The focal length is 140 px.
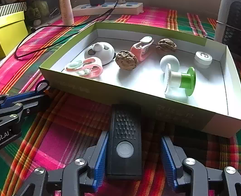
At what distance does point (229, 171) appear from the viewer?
0.056 metres

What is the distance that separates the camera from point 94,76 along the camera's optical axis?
182 mm

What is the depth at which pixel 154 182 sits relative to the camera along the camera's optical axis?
9.9cm

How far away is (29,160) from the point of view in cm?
11.8

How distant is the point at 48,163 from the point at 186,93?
0.551 feet

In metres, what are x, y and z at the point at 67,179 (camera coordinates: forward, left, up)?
(0.064, 0.030, -0.044)

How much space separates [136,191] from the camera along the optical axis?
0.314ft

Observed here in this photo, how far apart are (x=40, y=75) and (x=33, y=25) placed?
41.1 cm

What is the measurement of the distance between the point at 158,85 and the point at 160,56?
0.065 metres

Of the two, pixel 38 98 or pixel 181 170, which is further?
pixel 38 98

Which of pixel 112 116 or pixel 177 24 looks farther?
pixel 177 24

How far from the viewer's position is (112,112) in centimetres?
12.2

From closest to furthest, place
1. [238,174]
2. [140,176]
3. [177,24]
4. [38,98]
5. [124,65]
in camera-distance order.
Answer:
[238,174] < [140,176] < [38,98] < [124,65] < [177,24]

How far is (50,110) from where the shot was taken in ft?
0.517

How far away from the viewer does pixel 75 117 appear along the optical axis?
148 mm

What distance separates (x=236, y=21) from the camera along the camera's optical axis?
145 mm

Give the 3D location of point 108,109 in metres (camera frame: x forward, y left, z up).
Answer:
(0.151, 0.014, -0.012)

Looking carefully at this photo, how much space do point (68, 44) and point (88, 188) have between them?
0.195 metres

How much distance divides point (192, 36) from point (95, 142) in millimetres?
203

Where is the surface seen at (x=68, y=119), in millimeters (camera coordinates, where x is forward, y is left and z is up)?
(147, 58, -23)

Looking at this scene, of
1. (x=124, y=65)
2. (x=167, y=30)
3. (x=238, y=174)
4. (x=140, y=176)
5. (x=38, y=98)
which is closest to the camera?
(x=238, y=174)
